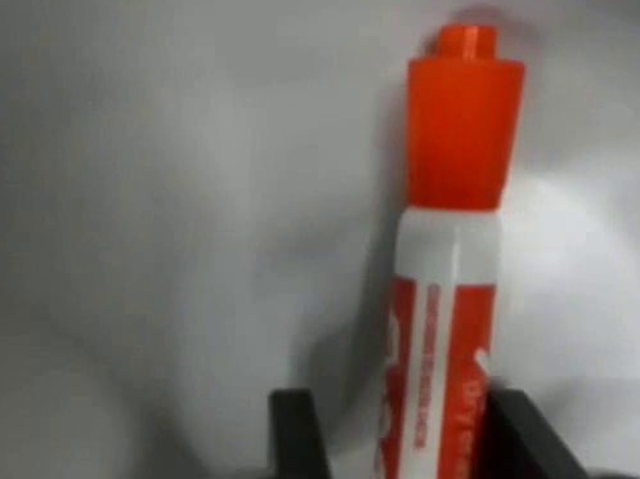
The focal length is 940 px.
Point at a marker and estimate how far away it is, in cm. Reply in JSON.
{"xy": [442, 384], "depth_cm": 15.2}
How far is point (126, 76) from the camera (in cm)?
13.0
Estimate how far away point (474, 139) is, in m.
0.14
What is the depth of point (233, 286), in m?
0.17
